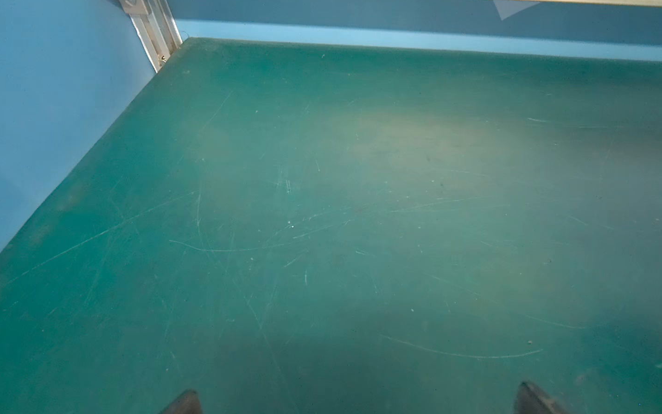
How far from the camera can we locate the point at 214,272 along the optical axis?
0.621 feet

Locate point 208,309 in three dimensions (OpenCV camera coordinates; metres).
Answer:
(-0.066, 0.053, 0.175)

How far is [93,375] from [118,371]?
0.012m

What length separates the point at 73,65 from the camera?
0.328 meters

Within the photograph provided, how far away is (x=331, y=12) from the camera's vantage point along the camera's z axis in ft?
1.180

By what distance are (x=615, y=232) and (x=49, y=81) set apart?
0.468 metres

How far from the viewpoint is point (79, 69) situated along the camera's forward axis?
33.3 cm

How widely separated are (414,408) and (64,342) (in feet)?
0.591

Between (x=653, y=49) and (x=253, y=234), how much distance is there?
457 mm

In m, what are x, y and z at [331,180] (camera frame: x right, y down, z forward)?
(0.001, -0.017, 0.233)

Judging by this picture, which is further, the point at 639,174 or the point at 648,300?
the point at 639,174

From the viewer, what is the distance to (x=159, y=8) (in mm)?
386

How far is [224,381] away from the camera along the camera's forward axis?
0.494ft

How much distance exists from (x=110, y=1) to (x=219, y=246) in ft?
1.088

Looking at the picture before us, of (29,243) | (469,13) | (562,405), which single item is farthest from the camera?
(469,13)

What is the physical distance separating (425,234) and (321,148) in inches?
4.28

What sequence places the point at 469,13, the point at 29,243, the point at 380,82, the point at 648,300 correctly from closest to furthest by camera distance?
the point at 648,300
the point at 29,243
the point at 380,82
the point at 469,13

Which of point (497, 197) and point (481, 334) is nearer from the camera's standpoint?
point (481, 334)

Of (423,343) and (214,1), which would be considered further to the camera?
(214,1)

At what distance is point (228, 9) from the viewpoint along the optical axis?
0.378 m

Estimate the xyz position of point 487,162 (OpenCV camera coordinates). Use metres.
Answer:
(0.124, -0.031, 0.238)

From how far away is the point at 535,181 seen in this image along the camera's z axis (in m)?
0.224

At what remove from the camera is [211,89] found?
1.039 ft
